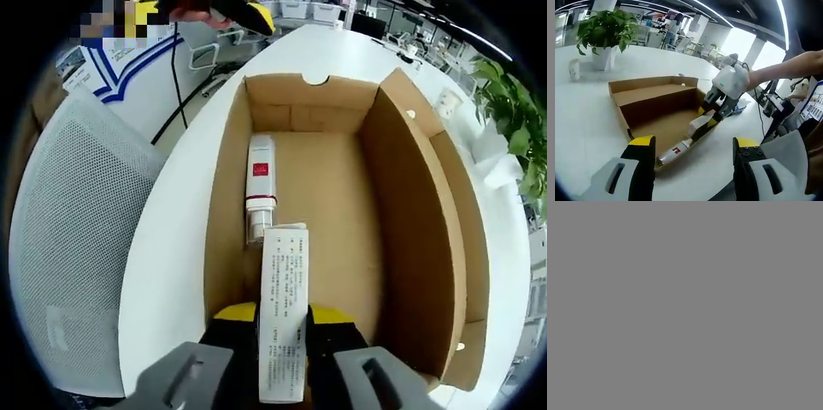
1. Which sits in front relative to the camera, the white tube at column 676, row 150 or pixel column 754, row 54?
the white tube at column 676, row 150
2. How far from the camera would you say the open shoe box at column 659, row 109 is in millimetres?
around 308 mm
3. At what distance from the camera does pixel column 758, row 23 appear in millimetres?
around 2881 mm
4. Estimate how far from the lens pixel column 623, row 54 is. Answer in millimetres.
around 578 mm
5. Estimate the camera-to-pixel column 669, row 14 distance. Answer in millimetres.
around 2430 mm
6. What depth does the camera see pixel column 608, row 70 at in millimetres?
around 391 mm
